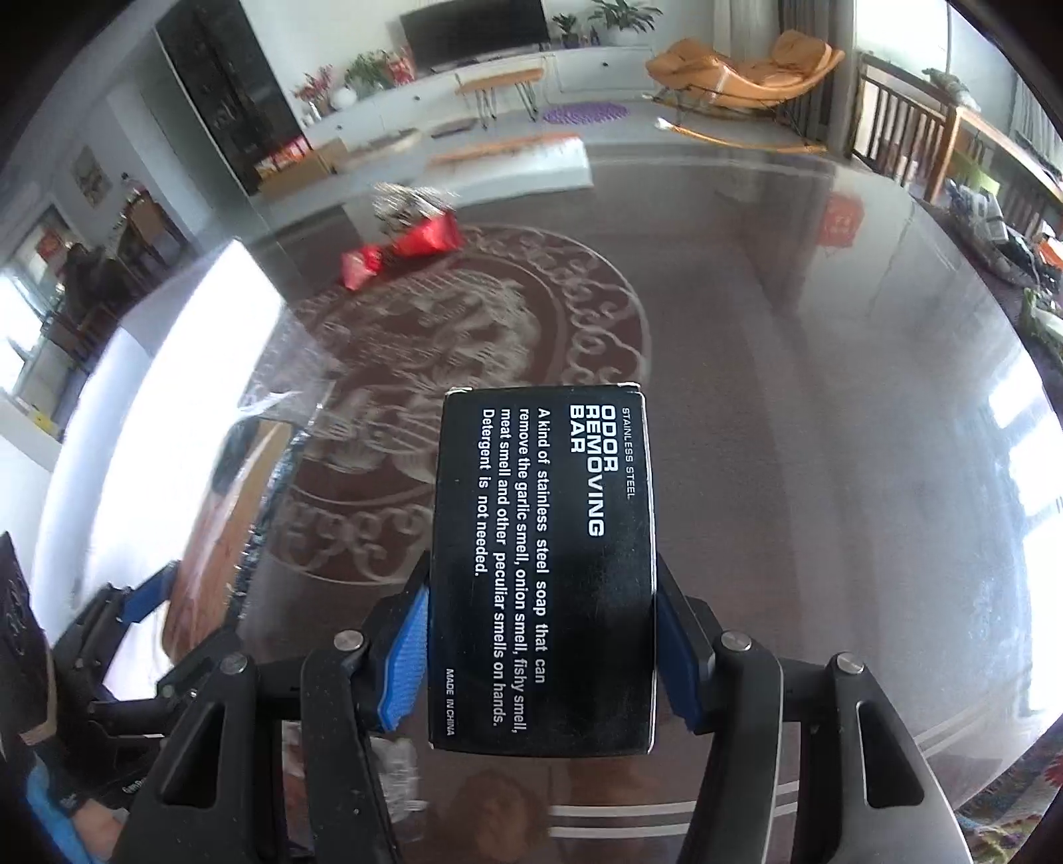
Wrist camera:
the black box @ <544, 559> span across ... 5.9 cm
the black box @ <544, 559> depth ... 10.4 cm
